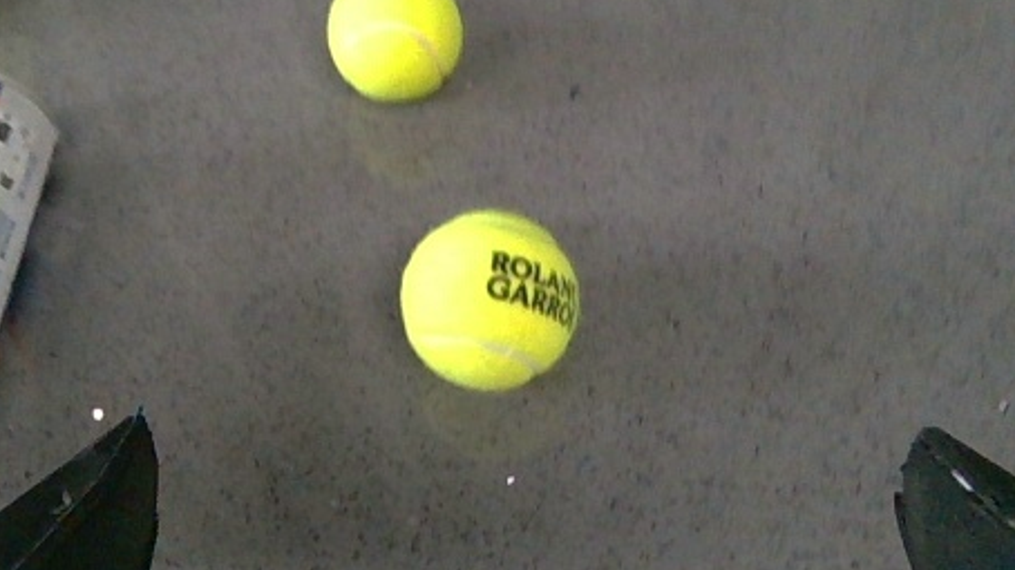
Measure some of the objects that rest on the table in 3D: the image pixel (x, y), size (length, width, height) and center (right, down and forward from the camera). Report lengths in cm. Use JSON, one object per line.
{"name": "yellow tennis ball", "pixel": [490, 298], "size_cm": [6.1, 5.7, 6.2], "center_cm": [-0.6, 1.5, 34.4]}

